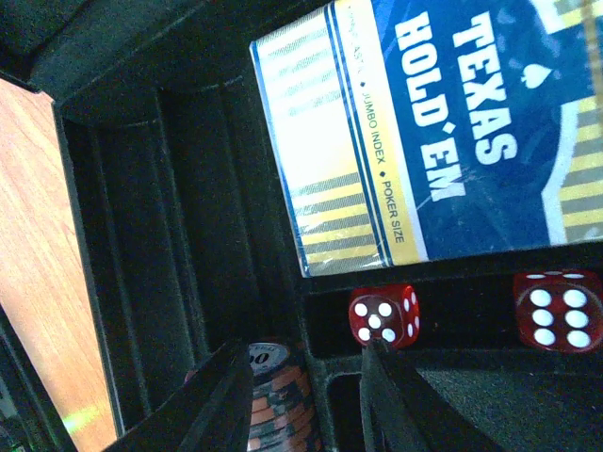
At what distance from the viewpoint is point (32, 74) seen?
13.8cm

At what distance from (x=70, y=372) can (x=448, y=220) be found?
260 millimetres

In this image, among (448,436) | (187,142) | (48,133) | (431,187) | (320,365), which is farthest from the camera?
(48,133)

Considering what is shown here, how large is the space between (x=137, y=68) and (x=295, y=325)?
10.2 cm

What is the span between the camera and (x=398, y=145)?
0.082 m

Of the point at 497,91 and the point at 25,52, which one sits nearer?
the point at 497,91

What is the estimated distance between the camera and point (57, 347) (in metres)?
0.242

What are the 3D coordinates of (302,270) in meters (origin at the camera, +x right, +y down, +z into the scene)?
(0.000, 0.013, 0.103)

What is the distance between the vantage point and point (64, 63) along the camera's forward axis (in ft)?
0.427

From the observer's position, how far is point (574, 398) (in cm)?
8.8

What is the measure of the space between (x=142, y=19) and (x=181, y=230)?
0.220 feet

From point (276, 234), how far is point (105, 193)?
81 millimetres

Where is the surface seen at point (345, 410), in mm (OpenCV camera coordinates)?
(13, 56, 111)

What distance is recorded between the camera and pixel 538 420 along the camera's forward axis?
0.301 ft

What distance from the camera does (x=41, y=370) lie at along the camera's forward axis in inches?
10.15

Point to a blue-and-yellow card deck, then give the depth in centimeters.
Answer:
[443, 122], 7.7 centimeters

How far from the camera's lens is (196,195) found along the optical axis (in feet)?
0.433

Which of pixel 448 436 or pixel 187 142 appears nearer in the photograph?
pixel 448 436
